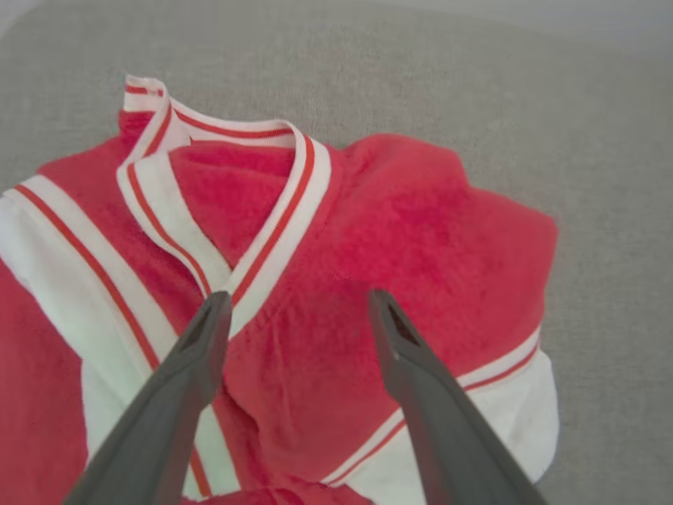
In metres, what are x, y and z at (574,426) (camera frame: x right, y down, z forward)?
(0.124, 0.091, 0.190)

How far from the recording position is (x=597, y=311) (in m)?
0.21

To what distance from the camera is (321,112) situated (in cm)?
20.9

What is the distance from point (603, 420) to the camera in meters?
0.19

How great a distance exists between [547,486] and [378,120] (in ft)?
0.71

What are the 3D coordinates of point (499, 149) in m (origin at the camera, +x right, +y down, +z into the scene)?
(0.108, -0.069, 0.236)

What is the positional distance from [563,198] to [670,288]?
8.6cm

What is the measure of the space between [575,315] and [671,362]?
65mm

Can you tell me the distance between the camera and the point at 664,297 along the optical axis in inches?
8.93

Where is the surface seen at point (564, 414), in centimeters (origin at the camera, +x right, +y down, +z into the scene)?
(12.0, 8.5, 19.1)

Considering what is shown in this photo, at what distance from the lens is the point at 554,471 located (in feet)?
0.59

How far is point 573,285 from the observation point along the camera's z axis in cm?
21.8

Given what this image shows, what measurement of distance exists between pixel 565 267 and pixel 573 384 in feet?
0.22

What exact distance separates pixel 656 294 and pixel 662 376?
0.166ft

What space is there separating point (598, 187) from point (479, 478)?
26.1 cm

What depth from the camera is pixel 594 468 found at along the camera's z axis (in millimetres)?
185

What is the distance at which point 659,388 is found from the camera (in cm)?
20.5

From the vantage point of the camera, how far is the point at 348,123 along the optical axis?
0.695 ft
